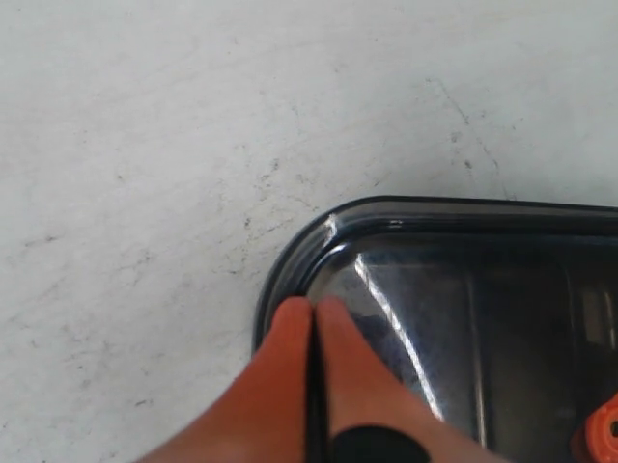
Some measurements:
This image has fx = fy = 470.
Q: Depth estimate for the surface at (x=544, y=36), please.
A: 10.5 inches
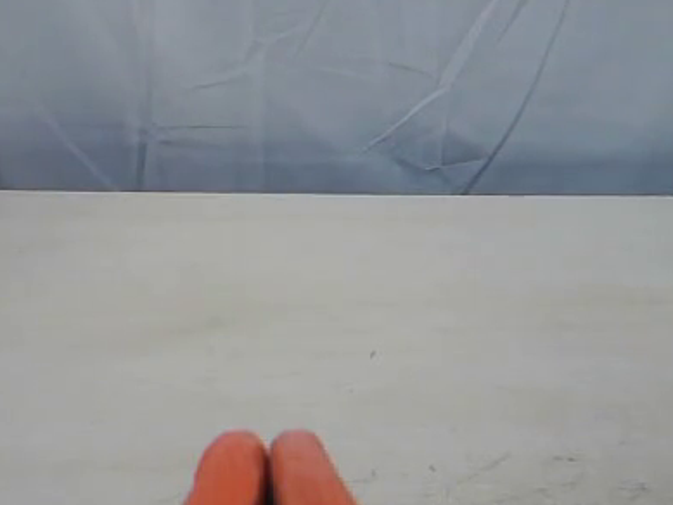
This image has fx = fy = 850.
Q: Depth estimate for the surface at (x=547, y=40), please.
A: 28.3 inches
